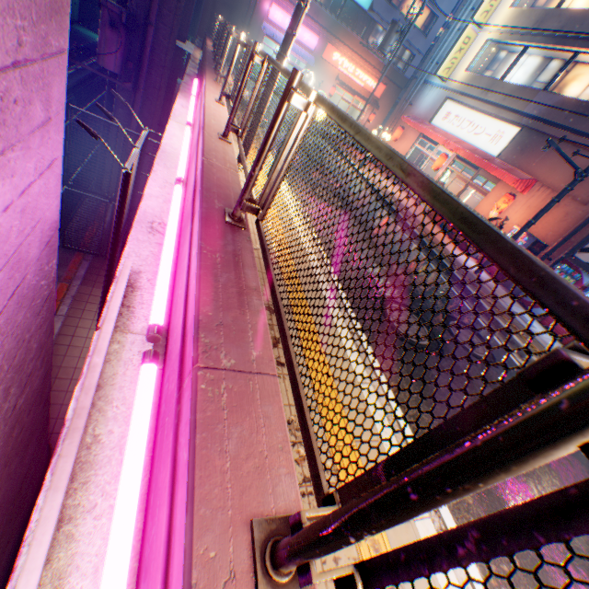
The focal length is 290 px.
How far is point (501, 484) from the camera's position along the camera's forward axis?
12.6ft

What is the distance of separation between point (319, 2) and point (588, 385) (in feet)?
112

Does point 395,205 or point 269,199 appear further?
point 395,205

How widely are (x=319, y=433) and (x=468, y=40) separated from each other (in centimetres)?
2340

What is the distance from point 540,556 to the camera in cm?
63

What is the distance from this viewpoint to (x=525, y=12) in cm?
1467

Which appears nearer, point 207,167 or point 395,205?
point 207,167

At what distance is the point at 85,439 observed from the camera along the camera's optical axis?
171 centimetres

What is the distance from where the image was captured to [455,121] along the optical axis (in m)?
17.2

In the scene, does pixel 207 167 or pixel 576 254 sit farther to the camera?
pixel 576 254

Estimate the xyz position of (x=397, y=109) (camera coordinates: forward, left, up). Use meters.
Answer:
(21.72, -7.57, 13.68)

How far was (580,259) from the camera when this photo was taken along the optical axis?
10.5 meters

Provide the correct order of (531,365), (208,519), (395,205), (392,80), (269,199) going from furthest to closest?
(392,80) > (395,205) > (269,199) > (208,519) > (531,365)

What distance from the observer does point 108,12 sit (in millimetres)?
8359

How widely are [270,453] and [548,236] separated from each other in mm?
14835

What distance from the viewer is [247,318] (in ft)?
6.39

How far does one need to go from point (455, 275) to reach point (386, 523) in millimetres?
10512

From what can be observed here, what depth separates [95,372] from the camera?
181 centimetres

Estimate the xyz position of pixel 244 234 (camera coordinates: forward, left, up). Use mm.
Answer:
(2748, 468, 562)

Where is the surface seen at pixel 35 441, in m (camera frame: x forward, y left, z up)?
(4.52, 3.98, -2.25)

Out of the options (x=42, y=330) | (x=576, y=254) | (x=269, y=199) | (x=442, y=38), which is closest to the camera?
(x=269, y=199)

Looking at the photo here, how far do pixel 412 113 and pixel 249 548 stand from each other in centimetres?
2466

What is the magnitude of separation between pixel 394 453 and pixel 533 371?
57cm
